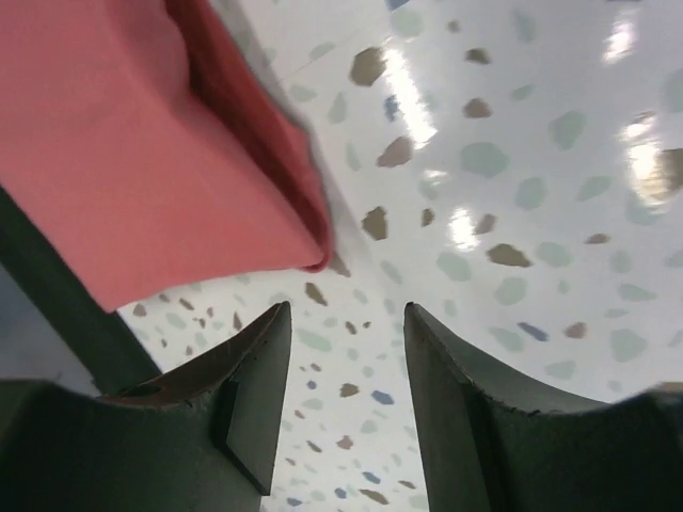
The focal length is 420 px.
forward reach from fingertips to the pink cloth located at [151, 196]	10.6 cm
the pink cloth left or right of hand	Left
